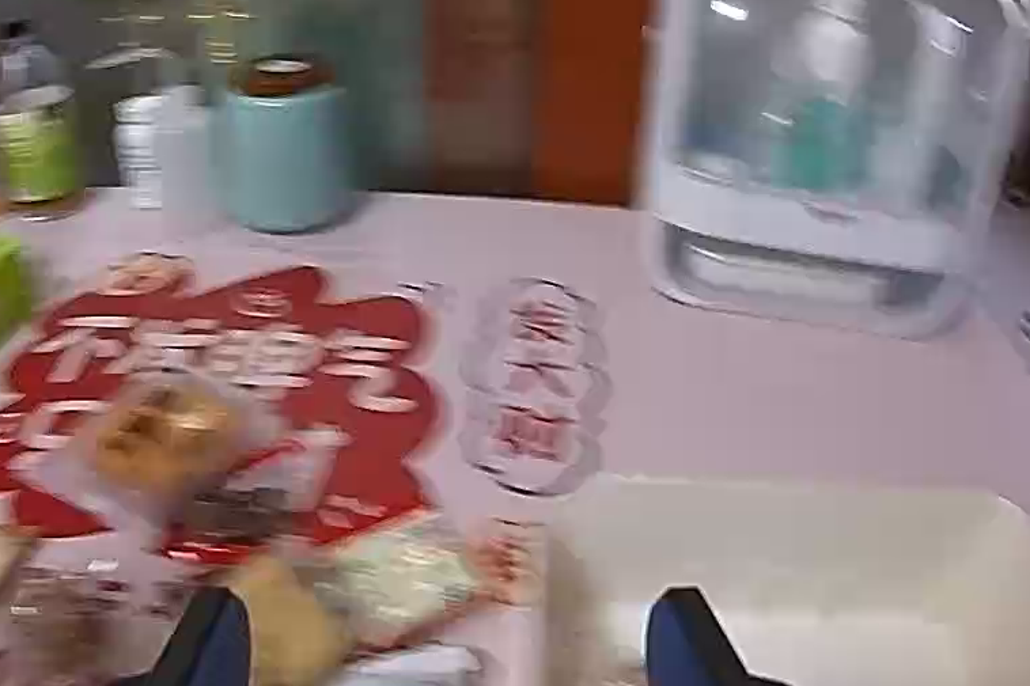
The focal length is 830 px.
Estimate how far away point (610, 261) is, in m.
0.66
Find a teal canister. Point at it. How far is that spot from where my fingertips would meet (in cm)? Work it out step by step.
Where the fingertips would meet: pixel (453, 614), depth ≈ 12.9 cm
Teal canister: pixel (281, 114), depth ≈ 62.3 cm
Ahead = object depth − fingertip depth = 62.3 − 12.9 = 49.4 cm
Right of the fingertips ≈ -13.1 cm
Down from the fingertips ≈ -25.0 cm
Total distance = √(ahead² + right² + down²) = √(49.4² + (-13.1)² + (-25.0)²) = 56.9 cm
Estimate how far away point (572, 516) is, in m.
0.36
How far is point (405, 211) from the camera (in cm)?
72.2
